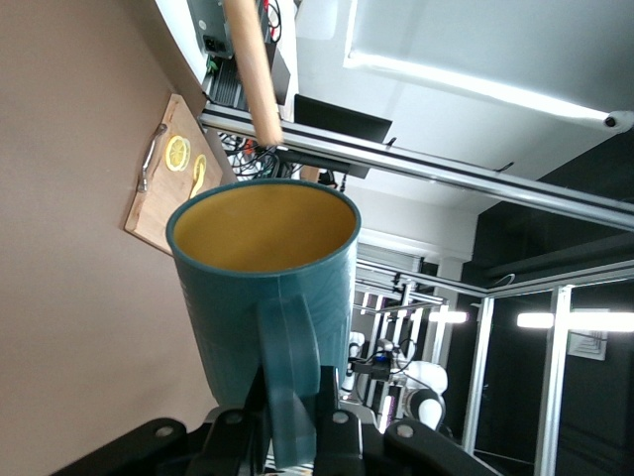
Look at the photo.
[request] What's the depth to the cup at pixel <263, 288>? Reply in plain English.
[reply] Maybe 12.8 centimeters.
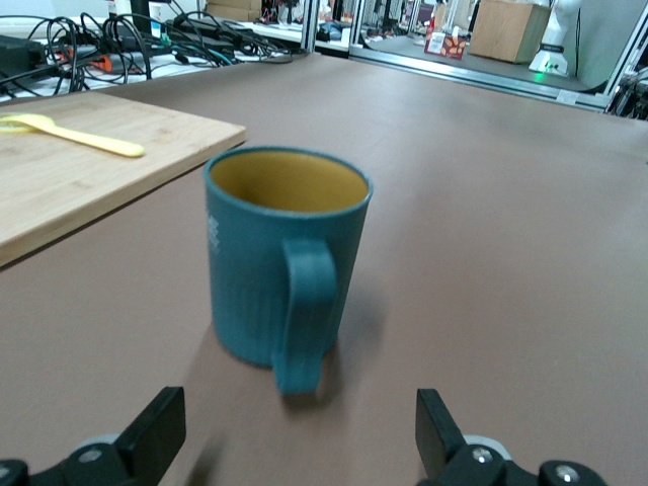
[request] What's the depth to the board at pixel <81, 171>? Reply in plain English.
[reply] Maybe 33.2 centimeters.
